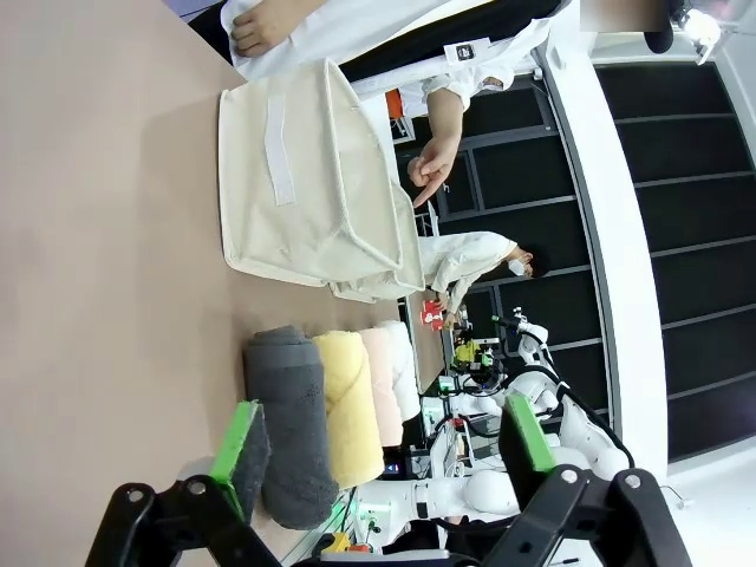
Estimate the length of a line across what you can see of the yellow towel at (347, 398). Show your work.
Physical size ≈ 21.7 cm
Edge pixels: (339, 330), (359, 484)
Apparent size = √((359 - 339)² + (484 - 330)²) = 155 px
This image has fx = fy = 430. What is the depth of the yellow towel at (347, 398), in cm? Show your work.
Distance = focal length × physical size / apparent size = 430 × 21.7 / 155 = 60.2 cm
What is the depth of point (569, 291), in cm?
436.9
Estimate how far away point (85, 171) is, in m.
0.248
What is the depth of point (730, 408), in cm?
345.5
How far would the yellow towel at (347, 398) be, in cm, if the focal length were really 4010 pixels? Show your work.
Distance = focal length × physical size / apparent size = 4010 × 21.7 / 155 = 561.4 cm
